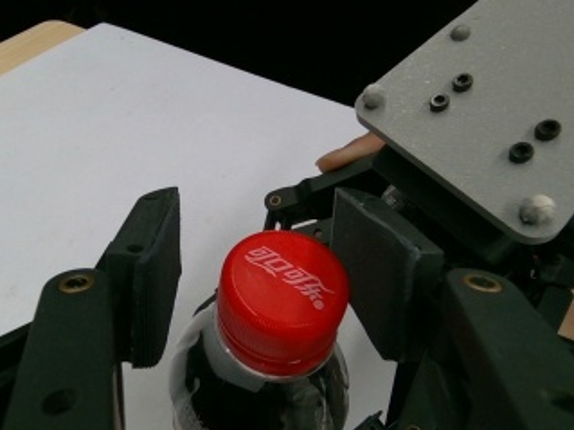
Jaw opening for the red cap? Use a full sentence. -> The span of the red cap from edge to edge is 2.8 cm.
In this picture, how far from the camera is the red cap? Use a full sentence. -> The distance from the camera to the red cap is 8.8 cm.
